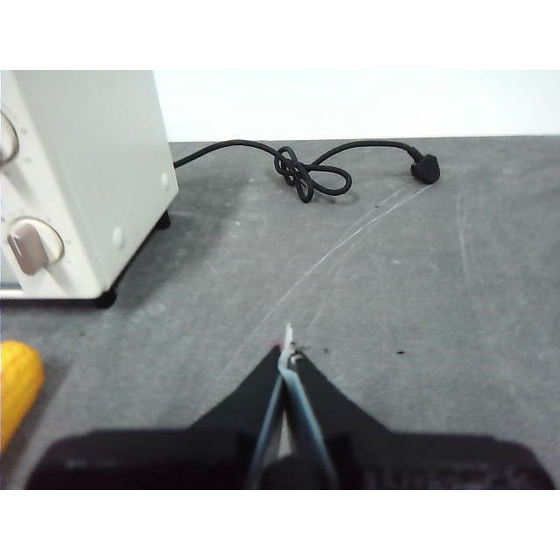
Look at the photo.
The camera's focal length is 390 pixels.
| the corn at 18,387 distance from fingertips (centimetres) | 20.0 |
